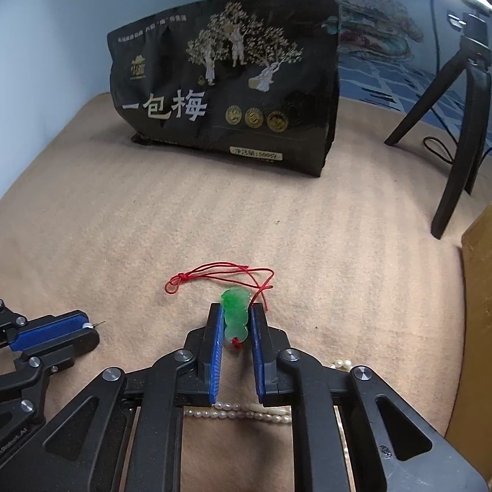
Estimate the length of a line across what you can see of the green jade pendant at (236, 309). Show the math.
Actual size ≈ 2.8 cm
Edge pixels: (236, 286), (236, 337)
Apparent size = 337 − 286 = 51 px
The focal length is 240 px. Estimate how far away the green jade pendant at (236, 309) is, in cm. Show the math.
Depth = focal length × actual size ÷ apparent size = 240 × 2.8 ÷ 51 = 13.2 cm
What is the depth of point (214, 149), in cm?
20.0
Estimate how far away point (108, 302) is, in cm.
14.0
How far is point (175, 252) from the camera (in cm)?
15.6
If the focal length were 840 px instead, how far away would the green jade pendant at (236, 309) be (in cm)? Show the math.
Depth = focal length × actual size ÷ apparent size = 840 × 2.8 ÷ 51 = 46.1 cm
